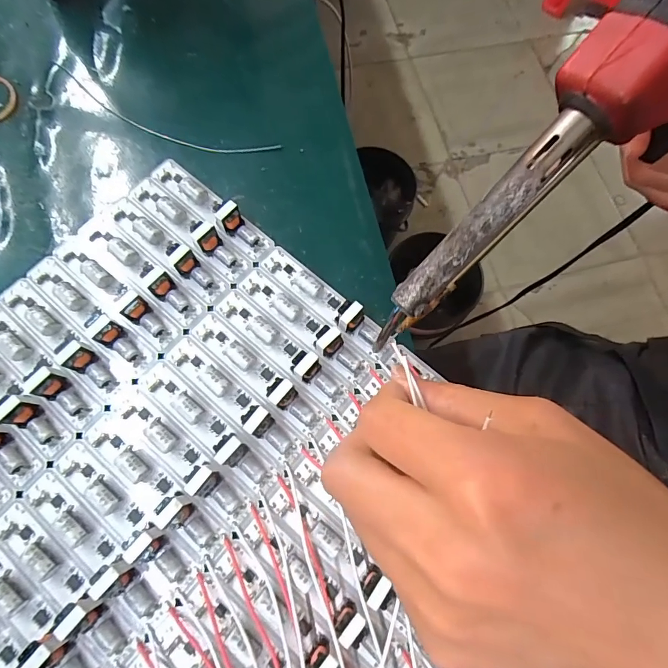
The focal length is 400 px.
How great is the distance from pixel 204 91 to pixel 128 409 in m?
0.183

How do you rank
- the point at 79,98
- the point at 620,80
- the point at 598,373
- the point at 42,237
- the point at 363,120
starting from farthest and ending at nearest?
the point at 363,120 → the point at 598,373 → the point at 79,98 → the point at 42,237 → the point at 620,80

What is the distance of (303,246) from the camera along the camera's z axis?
19.9 centimetres

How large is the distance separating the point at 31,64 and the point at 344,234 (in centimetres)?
21.2

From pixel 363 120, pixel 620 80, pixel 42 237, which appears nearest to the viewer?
pixel 620 80

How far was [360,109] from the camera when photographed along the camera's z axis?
3.786 ft

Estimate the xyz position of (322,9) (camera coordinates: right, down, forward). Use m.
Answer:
(-0.012, -0.355, 0.438)

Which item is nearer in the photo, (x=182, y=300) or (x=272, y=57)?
(x=182, y=300)

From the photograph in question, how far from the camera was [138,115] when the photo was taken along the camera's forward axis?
0.220m

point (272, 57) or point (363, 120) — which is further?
point (363, 120)

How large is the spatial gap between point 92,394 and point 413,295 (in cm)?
14.1

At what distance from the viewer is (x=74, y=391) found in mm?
172

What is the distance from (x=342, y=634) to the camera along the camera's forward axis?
0.458 ft

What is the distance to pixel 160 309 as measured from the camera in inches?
7.24

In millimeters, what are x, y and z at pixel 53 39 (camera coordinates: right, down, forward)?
(-167, -175, 238)

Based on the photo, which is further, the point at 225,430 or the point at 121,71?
the point at 121,71

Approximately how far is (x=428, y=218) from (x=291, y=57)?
88.3 cm

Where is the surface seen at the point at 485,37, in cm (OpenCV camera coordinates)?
(46.2, -90.4, 122.2)

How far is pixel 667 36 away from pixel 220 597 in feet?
0.753

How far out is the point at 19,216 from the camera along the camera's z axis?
20.0 centimetres

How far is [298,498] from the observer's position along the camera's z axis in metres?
0.163

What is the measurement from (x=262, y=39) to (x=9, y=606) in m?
0.297

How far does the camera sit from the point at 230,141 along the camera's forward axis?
21.5 centimetres
